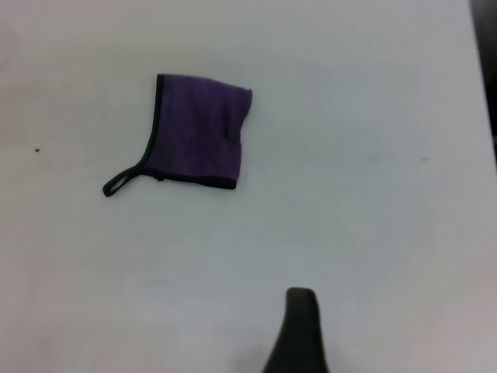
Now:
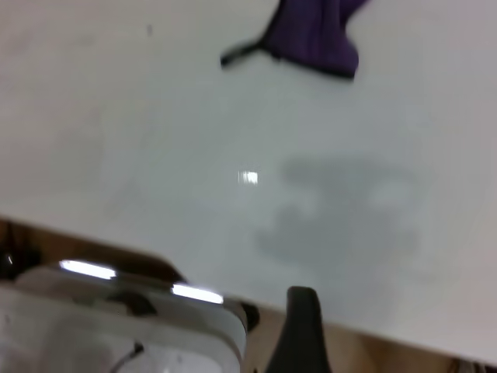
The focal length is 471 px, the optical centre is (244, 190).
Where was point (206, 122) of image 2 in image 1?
[95, 251]
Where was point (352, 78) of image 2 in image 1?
[233, 185]
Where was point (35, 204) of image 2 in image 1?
out of view
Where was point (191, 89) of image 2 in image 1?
[76, 222]
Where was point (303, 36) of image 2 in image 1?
[180, 155]
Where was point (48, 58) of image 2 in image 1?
out of view
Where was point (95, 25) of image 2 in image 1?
out of view
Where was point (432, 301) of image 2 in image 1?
out of view
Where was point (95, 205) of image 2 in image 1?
out of view
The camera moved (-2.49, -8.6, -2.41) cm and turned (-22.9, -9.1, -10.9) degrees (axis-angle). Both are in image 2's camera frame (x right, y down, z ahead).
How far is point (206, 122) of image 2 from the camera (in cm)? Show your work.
Same point in image 1: (95, 251)
Lens distortion: small
Without the rotation = (95, 251) rotated by (22.9, 9.1, 10.9) degrees = (180, 38)
Parallax in y = 38 - 122 = -84 px
Pixels from centre = 38 - 190 = -152 px
Depth = (focal length * move down - pixels from centre * move ahead) / parallax = (471 * (-8.6) - (-152) * (-2.41)) / (-84) = (-4050.6 - 366.32) / (-84) = -4416.92 / (-84) = 52.6 cm
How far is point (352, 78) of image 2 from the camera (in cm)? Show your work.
Same point in image 1: (233, 185)
Lens distortion: small
Without the rotation = (233, 185) rotated by (22.9, 9.1, 10.9) degrees = (332, -10)
Parallax in y = -10 - 78 = -88 px
Pixels from centre = -10 - 190 = -200 px
Depth = (focal length * move down - pixels from centre * move ahead) / parallax = (471 * (-8.6) - (-200) * (-2.41)) / (-88) = (-4050.6 - 482) / (-88) = -4532.6 / (-88) = 51.5 cm
